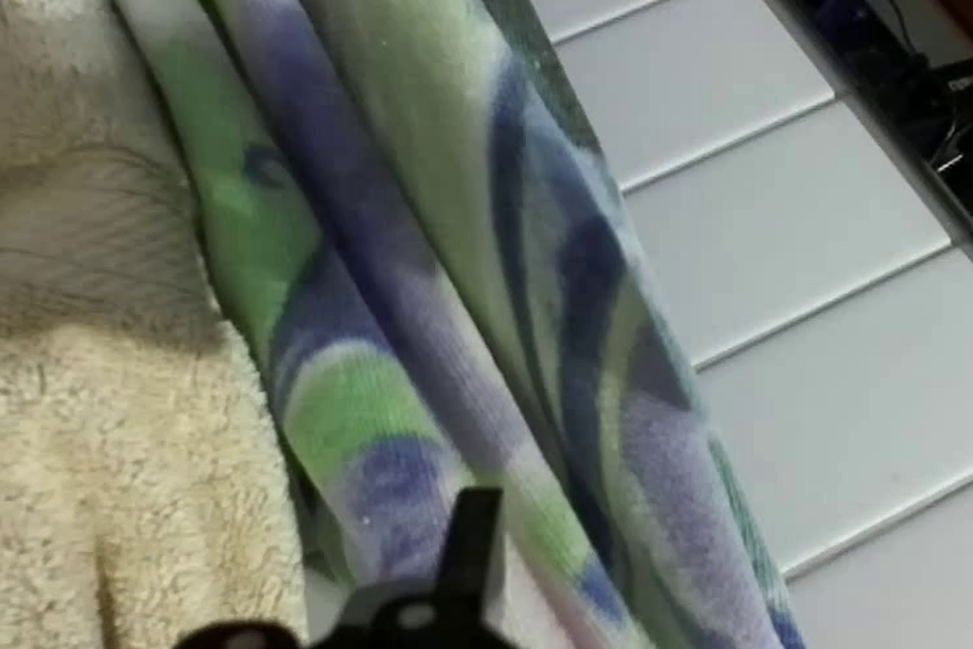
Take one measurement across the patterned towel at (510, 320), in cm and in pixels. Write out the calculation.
Physical size ~ 9.0 cm
Edge pixels: (274, 421), (640, 265)
Apparent size = sqrt((640 - 274)**2 + (421 - 265)**2) = 398 px
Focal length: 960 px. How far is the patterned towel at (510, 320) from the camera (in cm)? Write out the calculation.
Depth = focal length * physical size / apparent size = 960 * 9.0 / 398 = 21.7 cm
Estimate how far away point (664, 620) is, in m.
0.195
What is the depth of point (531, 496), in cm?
20.4
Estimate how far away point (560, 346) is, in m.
0.205
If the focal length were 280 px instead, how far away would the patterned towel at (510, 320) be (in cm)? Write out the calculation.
Depth = focal length * physical size / apparent size = 280 * 9.0 / 398 = 6.3 cm
